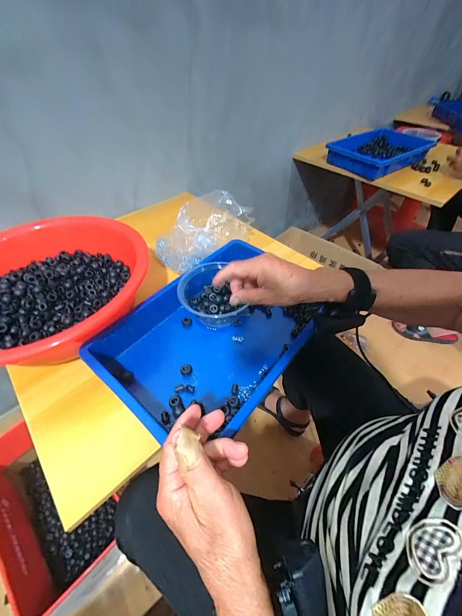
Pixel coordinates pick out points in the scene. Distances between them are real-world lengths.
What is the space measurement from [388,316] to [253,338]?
0.216 m

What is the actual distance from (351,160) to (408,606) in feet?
3.581

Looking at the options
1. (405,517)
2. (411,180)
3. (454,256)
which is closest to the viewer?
(405,517)

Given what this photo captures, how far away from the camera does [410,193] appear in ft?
2.733

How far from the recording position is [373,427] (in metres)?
0.305

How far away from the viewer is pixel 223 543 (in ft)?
0.579

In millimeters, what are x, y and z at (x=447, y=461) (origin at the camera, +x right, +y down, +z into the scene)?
(153, 108, 175)

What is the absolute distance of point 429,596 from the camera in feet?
0.426

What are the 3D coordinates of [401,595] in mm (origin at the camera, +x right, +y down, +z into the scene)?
(94, 159, 137)

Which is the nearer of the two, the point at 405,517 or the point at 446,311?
the point at 405,517

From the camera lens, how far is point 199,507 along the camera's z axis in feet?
0.599

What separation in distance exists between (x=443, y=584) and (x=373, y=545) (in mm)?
50

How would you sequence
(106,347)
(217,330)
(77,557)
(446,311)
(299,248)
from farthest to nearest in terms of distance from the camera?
(299,248) > (77,557) > (217,330) > (106,347) > (446,311)

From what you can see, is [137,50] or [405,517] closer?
[405,517]

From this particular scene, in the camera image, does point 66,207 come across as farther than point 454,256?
No

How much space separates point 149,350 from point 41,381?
16.3 centimetres

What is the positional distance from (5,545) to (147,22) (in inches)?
44.86

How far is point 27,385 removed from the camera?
380mm

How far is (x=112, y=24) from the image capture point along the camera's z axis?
0.507 m

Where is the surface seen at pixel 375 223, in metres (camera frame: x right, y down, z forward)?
(0.851, -0.500, 1.465)

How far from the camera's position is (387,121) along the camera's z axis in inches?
58.96

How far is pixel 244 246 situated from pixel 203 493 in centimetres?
43.4

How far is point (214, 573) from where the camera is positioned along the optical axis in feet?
0.569
